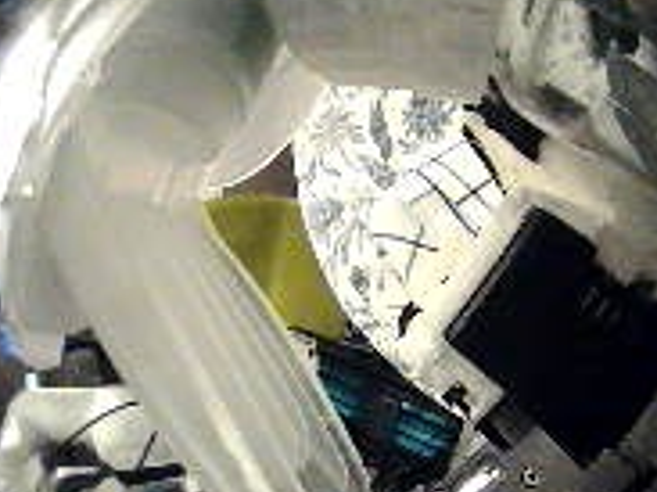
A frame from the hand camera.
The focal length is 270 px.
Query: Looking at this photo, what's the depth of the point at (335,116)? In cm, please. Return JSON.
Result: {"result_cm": 50.0}
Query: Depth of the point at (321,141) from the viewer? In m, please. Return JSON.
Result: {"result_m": 0.526}
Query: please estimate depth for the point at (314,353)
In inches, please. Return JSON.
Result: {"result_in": 23.3}
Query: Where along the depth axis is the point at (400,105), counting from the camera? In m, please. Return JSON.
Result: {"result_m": 0.402}
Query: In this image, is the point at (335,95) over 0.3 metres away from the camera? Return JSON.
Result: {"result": true}
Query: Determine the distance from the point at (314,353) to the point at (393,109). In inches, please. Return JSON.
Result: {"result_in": 20.2}
